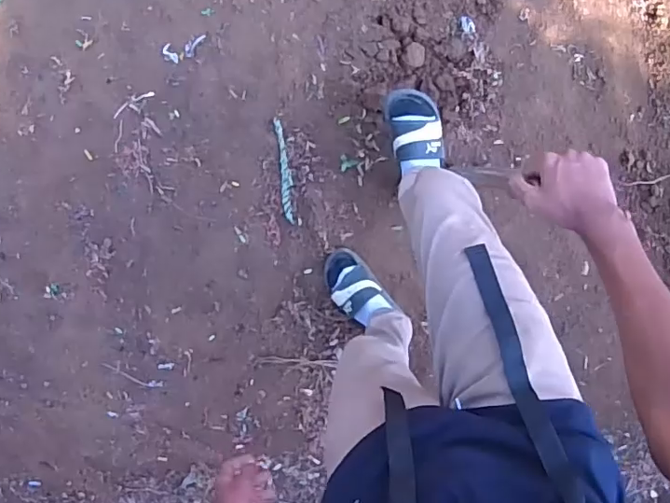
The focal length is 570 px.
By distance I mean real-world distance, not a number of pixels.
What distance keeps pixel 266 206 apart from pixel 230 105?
0.857ft

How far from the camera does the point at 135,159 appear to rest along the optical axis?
1331 millimetres

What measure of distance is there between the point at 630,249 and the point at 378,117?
90.0 cm

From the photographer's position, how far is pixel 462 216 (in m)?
0.672

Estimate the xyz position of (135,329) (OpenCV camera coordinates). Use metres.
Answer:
(-0.519, 0.195, 1.411)

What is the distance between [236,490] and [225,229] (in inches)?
32.07

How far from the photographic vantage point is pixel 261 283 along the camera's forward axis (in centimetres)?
142.2

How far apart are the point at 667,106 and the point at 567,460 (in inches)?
45.14

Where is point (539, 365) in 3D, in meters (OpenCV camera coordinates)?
(0.212, 0.116, 0.560)

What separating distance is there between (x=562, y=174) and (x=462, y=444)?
28.8cm

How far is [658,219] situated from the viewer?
4.224 feet

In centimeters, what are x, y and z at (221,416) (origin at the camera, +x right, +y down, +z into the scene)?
(-31.5, 45.0, 151.2)

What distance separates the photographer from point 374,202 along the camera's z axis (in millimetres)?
1345

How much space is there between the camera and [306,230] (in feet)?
4.586

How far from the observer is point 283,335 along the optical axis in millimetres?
1462

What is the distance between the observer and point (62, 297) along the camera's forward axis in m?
1.357

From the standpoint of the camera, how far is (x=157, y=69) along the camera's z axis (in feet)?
4.209

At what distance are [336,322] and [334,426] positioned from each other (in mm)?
717
